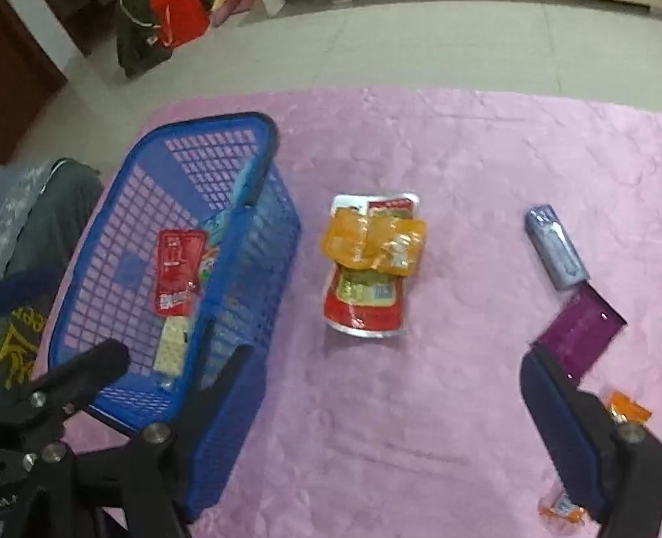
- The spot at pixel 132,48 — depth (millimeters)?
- 1467 millimeters
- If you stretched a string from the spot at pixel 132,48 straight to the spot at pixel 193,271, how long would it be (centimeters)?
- 170.0 centimeters
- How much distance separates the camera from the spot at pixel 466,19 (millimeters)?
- 1064 millimeters
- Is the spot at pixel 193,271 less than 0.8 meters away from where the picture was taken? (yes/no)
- yes
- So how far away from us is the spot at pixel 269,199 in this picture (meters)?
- 0.295 meters
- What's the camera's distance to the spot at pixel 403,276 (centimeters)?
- 30.8 centimeters
